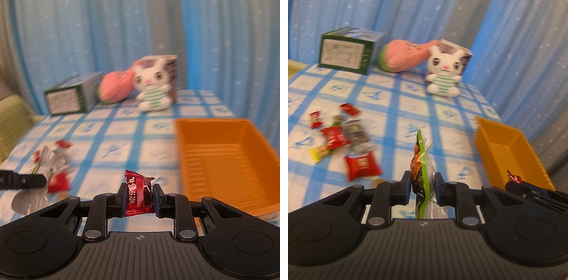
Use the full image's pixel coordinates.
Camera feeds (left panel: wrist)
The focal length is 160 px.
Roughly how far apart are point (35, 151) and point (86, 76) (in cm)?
44.3

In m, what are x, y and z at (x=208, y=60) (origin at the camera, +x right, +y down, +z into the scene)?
(0.341, -0.405, 0.691)

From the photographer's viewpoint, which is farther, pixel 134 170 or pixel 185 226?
pixel 134 170

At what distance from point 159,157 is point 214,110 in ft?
1.05

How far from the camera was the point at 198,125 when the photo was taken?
0.38m

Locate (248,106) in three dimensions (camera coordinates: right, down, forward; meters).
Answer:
(0.560, -0.183, 0.688)

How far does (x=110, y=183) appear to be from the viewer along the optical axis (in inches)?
12.86

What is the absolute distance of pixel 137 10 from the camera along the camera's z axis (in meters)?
0.66

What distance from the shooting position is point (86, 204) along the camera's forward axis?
86 millimetres

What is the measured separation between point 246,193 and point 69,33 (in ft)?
3.76

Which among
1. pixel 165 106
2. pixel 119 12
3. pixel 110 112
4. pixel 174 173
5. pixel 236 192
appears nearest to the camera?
pixel 236 192

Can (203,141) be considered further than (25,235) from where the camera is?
Yes

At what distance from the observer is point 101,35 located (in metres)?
0.79

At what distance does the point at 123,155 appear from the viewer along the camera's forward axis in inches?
15.59

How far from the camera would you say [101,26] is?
2.465 feet

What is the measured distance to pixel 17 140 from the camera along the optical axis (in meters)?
1.02

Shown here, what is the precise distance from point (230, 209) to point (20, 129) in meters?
1.42
